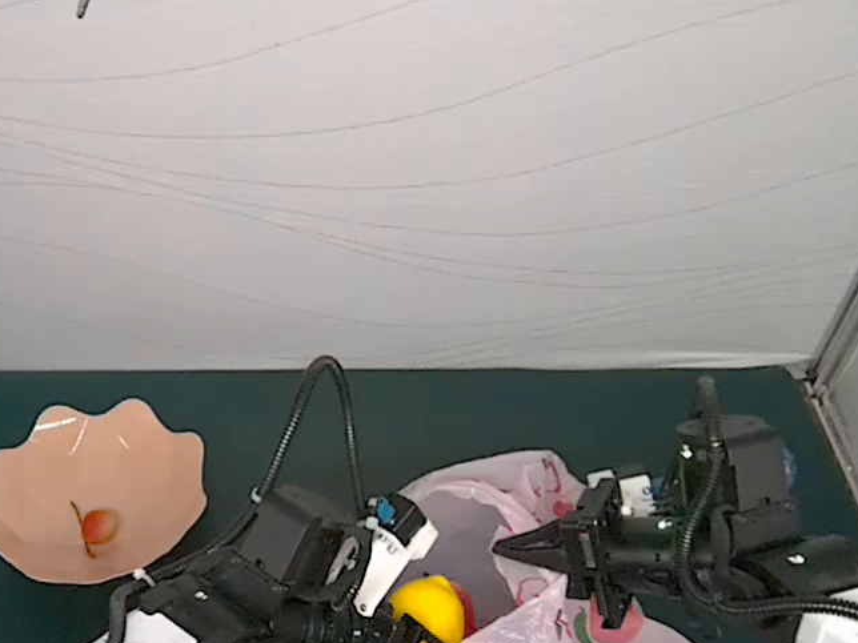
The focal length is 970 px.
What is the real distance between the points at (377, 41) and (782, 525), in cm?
59.1
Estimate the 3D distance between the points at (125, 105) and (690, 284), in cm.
69.5
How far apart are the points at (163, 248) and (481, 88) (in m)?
0.397
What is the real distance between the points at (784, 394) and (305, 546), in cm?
86.9
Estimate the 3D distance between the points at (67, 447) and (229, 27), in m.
0.489
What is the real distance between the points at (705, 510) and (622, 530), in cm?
7.8
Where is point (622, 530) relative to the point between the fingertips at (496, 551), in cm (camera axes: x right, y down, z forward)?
8.1, -2.3, -7.6
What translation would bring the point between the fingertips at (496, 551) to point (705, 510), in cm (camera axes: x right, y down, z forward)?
11.6, -4.1, -14.3
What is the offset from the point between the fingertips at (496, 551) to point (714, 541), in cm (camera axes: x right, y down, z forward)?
12.0, -2.1, -14.8
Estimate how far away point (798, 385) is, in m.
1.257
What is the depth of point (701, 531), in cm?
65.6
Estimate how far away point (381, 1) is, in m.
0.919
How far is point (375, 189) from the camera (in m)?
1.082
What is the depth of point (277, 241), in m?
1.125
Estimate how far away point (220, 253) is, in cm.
113.4
